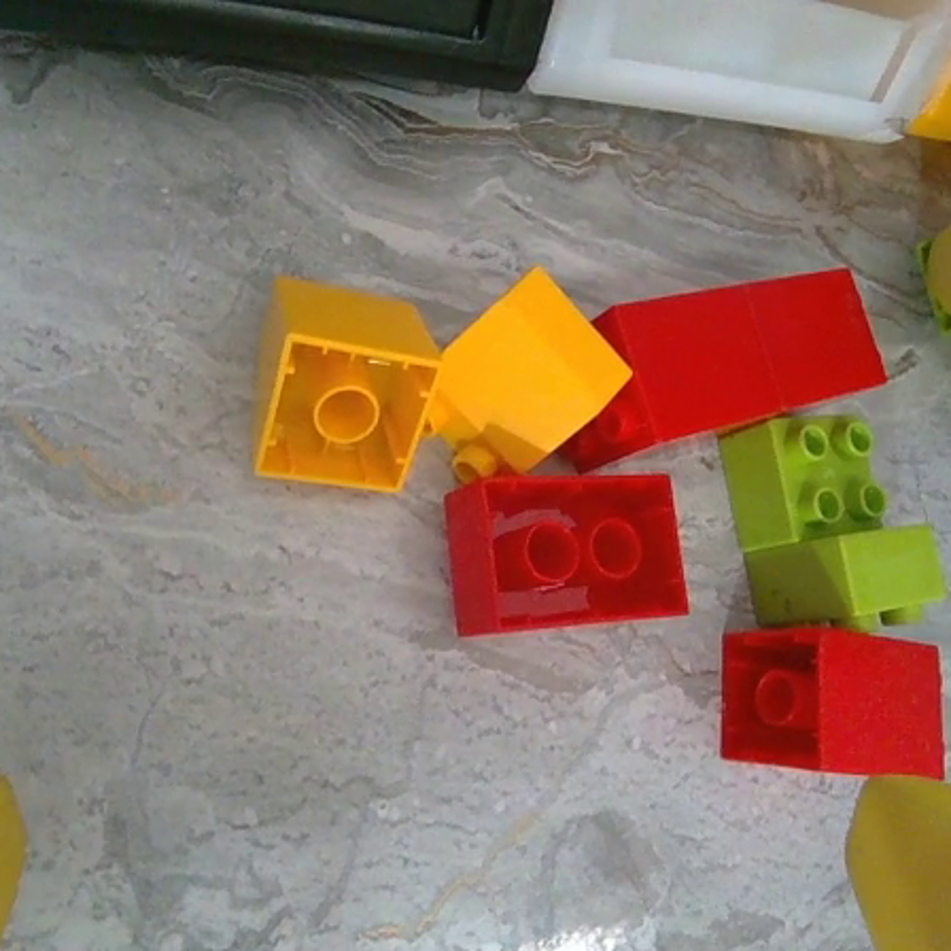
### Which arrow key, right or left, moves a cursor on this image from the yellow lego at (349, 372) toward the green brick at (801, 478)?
right

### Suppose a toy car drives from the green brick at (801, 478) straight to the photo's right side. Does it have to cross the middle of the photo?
no

